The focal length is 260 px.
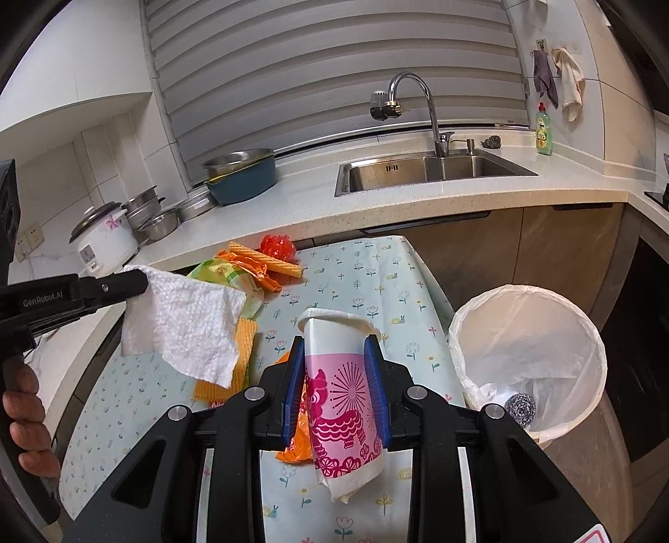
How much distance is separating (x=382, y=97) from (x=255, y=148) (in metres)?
0.607

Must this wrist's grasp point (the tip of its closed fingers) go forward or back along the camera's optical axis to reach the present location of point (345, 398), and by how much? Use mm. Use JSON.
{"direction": "back", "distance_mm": 34}

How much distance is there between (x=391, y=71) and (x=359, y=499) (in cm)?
119.6

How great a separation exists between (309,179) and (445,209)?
51.0 centimetres

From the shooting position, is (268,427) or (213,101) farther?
(213,101)

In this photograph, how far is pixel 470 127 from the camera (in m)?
0.862

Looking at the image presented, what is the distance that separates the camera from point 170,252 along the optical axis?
61.8 cm

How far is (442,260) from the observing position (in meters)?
0.576

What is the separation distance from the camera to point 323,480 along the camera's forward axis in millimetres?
80

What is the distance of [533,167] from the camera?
0.571m

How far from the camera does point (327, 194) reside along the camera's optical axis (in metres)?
0.633

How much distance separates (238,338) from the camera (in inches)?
12.68

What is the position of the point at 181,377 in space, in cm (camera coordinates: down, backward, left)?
(15.0, -33.0, 23.9)

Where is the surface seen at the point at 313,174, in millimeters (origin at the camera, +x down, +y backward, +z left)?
(-392, -895, 83)

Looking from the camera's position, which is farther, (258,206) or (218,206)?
(218,206)

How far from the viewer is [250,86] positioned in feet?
2.630

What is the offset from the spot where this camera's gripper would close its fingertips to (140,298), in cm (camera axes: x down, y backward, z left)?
(-2.4, -1.9, 14.2)

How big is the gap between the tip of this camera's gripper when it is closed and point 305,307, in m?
0.275

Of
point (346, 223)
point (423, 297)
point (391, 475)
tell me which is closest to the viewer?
point (391, 475)

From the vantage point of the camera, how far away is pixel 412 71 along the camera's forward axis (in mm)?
748

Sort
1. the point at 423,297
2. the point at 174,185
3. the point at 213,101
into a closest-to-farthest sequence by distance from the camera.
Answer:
1. the point at 423,297
2. the point at 213,101
3. the point at 174,185

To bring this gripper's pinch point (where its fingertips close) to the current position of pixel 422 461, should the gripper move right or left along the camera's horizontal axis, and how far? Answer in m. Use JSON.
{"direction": "right", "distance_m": 0.019}

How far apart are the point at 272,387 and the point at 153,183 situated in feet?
4.599

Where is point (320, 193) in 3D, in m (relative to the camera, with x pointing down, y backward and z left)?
(-0.234, -0.663, 0.041)

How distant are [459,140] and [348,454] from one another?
1056 millimetres

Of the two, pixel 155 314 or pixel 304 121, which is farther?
pixel 304 121

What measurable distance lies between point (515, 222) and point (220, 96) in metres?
1.171
